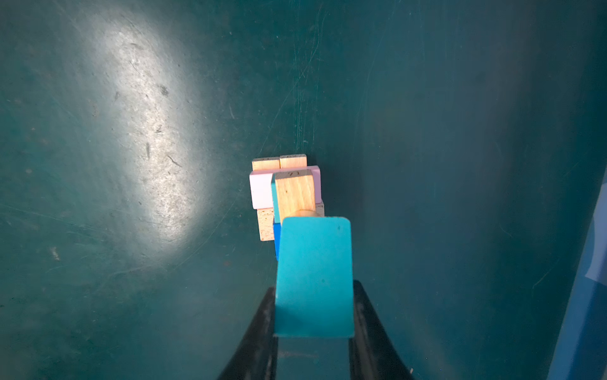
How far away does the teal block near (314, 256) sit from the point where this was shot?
3.3 inches
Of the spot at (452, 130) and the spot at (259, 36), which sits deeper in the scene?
the spot at (452, 130)
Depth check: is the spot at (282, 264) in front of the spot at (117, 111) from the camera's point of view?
yes
